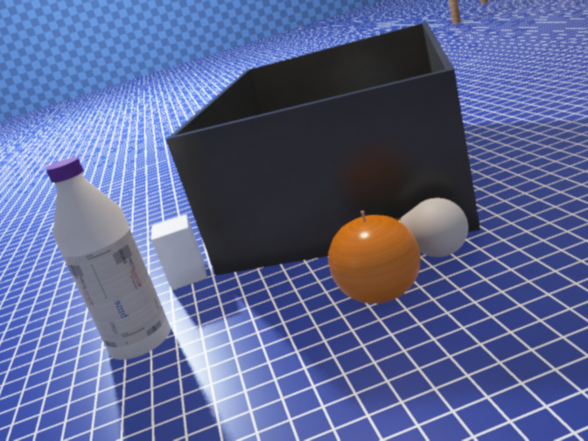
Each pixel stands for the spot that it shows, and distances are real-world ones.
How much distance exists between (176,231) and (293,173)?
15.1 centimetres

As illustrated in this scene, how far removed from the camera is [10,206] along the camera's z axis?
4.234ft

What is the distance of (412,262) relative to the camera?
1.635 feet

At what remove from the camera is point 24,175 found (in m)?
1.590

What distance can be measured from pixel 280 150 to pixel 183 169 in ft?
0.361

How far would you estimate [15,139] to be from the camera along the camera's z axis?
2.386m

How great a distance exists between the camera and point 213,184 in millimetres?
625

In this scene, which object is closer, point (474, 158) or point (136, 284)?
point (136, 284)

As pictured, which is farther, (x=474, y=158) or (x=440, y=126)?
(x=474, y=158)

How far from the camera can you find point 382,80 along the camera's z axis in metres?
0.939

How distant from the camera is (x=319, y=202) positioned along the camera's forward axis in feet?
2.023

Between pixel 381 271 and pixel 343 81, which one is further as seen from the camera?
pixel 343 81

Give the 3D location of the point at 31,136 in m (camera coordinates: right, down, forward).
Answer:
(-1.070, -0.340, 2.323)

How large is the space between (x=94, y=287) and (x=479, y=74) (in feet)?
3.186

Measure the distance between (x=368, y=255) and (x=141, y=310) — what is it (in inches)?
8.83

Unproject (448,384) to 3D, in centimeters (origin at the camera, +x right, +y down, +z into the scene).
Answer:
(10.9, 11.6, 41.1)

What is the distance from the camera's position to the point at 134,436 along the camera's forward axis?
44.9 centimetres
